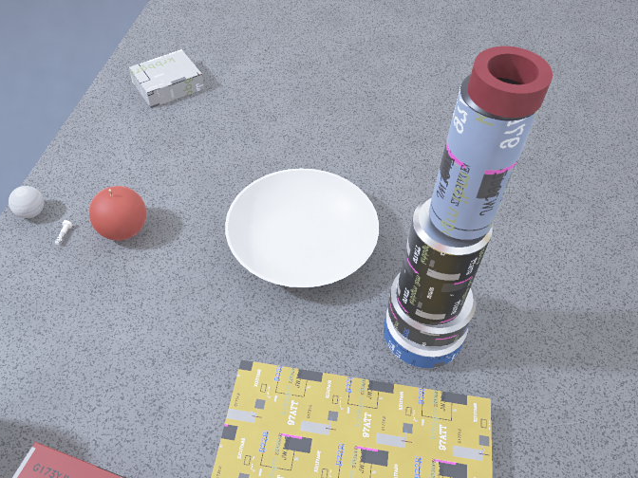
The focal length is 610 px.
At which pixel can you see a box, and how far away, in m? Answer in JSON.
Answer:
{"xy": [166, 78], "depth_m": 0.875}

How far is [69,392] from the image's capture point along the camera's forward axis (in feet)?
1.990

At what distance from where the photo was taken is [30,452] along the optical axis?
0.491 meters

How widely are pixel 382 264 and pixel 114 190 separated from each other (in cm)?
32.4

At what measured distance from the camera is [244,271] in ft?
2.308

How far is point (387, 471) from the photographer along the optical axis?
54.7cm

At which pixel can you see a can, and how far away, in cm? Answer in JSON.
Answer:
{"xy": [437, 270], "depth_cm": 51.3}

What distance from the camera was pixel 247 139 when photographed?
84.1 cm

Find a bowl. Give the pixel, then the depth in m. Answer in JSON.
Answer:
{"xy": [302, 228], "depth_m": 0.741}

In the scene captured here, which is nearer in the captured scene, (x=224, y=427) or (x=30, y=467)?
(x=30, y=467)

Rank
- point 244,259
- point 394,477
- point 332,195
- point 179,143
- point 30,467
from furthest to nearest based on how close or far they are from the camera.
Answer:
point 179,143 > point 332,195 > point 244,259 > point 394,477 > point 30,467

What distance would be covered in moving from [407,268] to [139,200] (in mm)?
339

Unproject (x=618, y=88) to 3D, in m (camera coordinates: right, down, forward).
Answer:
(0.454, -0.228, 0.930)

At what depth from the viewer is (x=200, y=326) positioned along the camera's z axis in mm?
657

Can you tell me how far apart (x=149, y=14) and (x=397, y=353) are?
73.8 centimetres

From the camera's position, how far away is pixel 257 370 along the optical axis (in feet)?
1.983

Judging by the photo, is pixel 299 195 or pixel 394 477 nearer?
pixel 394 477

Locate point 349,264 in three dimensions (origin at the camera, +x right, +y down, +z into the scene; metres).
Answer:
(0.035, 0.029, 0.693)

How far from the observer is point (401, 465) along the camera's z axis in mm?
551

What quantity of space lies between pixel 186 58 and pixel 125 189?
0.295 m
